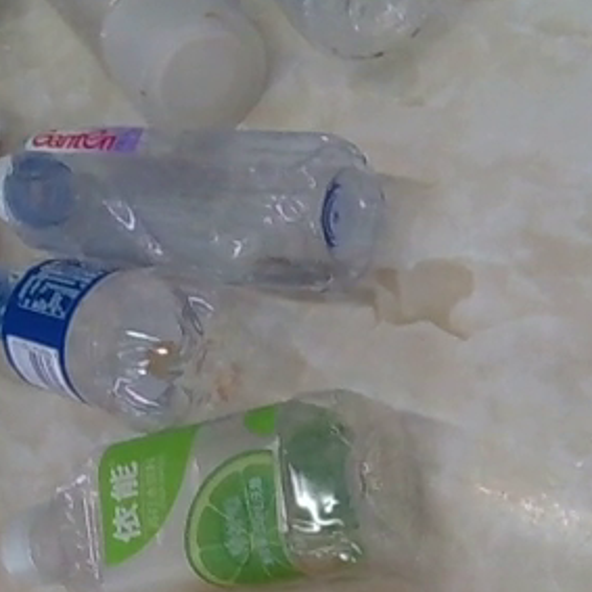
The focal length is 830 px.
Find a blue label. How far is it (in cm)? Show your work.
Pixel: (44, 300)
Edges: (35, 383), (64, 260)
Apparent size = sqrt((64 - 35)^2 + (383 - 260)^2) = 126 px
Real size ≈ 4.8 cm
Distance = focal length * real size / apparent size = 830 * 4.8 / 126 = 31.6 cm
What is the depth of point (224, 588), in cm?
26.5
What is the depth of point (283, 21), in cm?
35.3
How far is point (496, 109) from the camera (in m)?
0.297
